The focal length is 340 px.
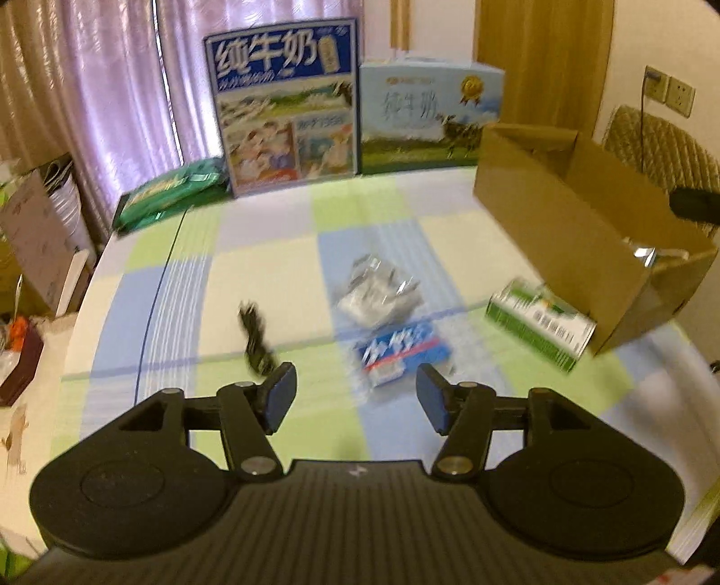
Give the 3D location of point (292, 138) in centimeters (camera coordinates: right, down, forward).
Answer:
(-10.2, -23.2, 48.0)

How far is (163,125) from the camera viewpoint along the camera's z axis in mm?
1098

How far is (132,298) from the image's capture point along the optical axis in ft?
1.188

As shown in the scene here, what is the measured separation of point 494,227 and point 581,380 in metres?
0.254

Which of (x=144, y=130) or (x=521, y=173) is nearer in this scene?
(x=521, y=173)

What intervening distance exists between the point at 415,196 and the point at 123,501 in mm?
524

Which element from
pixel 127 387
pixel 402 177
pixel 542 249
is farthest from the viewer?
pixel 402 177

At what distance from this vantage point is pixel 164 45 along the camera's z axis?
0.874 metres

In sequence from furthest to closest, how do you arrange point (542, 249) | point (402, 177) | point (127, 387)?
point (402, 177)
point (542, 249)
point (127, 387)

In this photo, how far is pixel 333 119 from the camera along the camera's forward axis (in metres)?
0.475

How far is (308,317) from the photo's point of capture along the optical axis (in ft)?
1.130

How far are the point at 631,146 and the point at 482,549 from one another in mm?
991

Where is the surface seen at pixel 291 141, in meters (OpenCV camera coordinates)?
(-0.104, -0.229, 0.482)

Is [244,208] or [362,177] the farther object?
[362,177]

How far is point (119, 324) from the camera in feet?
1.088

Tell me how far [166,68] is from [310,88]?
1025mm

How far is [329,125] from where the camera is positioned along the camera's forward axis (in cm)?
48.1

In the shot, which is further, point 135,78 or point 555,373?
point 135,78

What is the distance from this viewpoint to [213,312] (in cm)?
34.9

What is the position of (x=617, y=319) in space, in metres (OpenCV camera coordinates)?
(0.252, 0.031, 0.254)

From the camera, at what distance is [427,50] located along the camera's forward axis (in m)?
0.725

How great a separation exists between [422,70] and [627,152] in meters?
0.640

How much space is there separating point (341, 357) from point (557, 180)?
0.969ft
